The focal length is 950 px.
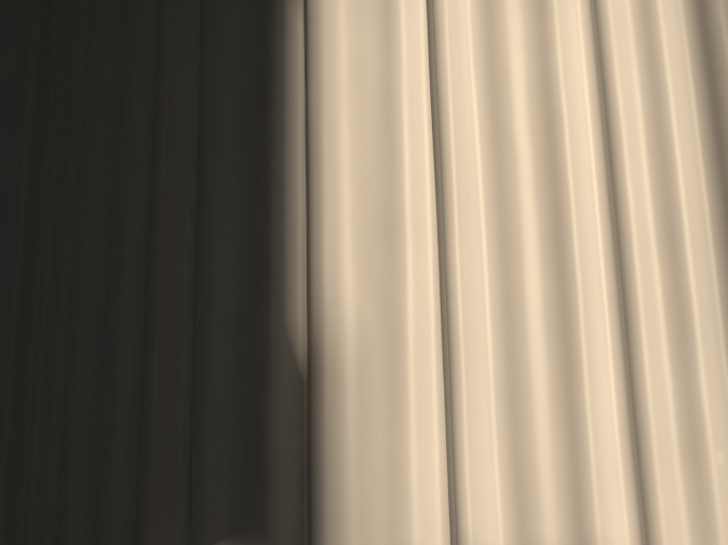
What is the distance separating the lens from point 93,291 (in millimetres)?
4418

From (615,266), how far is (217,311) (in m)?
1.64

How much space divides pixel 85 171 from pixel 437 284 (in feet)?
6.18

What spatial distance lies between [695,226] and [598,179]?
0.43m

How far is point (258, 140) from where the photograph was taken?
435cm

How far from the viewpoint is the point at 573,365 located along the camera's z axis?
3517 mm

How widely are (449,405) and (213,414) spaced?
3.32 feet

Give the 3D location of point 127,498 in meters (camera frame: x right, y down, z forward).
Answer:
(-1.02, 0.97, 3.98)

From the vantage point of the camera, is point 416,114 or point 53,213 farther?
point 53,213

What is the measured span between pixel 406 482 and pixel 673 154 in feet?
5.12

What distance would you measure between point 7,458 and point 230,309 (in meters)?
1.27

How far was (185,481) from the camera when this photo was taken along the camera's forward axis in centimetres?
399

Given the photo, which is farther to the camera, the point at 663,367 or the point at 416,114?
the point at 416,114

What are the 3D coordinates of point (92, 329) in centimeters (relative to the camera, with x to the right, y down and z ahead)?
(-126, 26, 435)

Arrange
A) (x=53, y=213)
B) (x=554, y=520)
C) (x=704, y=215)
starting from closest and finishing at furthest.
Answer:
(x=554, y=520), (x=704, y=215), (x=53, y=213)

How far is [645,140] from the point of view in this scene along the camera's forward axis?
3.75m

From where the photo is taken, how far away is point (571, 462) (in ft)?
11.2

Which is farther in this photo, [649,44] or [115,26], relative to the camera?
[115,26]

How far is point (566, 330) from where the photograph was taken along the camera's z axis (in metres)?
3.58

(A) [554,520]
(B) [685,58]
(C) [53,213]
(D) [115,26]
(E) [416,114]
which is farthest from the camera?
(D) [115,26]

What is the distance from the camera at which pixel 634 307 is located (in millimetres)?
3504

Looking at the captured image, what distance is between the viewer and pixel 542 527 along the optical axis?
11.0 feet

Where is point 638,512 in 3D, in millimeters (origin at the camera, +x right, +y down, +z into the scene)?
(962, 838, 3305)
